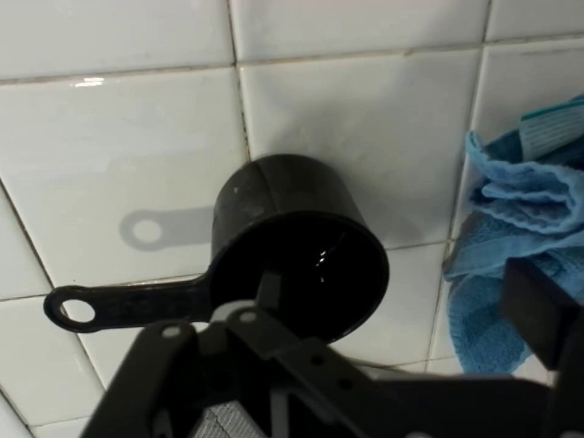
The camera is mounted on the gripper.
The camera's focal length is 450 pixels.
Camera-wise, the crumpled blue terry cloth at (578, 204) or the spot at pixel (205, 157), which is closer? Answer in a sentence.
The crumpled blue terry cloth at (578, 204) is the nearer one.

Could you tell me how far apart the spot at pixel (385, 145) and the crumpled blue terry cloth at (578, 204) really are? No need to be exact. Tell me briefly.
9 centimeters or so.

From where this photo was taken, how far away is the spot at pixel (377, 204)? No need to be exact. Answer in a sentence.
That's 24 centimeters.

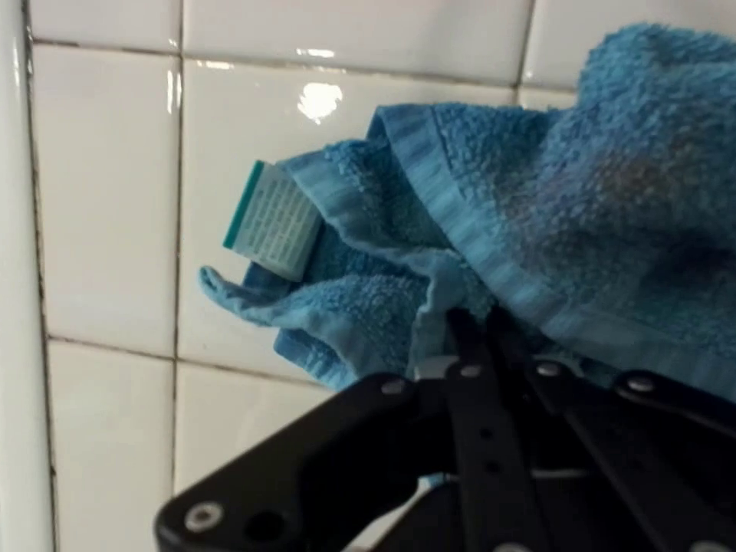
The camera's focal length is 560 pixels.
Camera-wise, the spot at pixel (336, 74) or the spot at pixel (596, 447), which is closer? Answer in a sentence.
The spot at pixel (596, 447) is the nearer one.

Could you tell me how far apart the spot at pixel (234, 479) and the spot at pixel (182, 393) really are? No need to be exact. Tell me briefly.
14 centimeters or so.

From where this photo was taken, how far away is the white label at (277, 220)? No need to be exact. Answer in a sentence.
That's 17 centimeters.

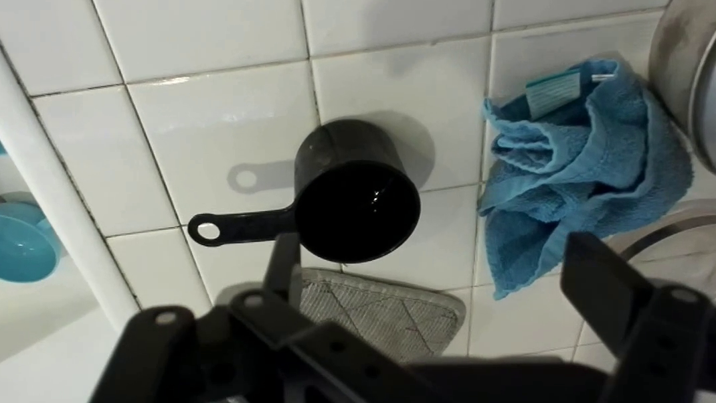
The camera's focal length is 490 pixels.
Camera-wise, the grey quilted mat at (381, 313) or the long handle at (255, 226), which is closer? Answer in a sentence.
The long handle is the nearer one.

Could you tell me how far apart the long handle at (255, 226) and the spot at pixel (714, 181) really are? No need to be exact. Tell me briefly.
35 centimeters or so.

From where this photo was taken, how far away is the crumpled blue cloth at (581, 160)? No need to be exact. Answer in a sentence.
That's 28 centimeters.

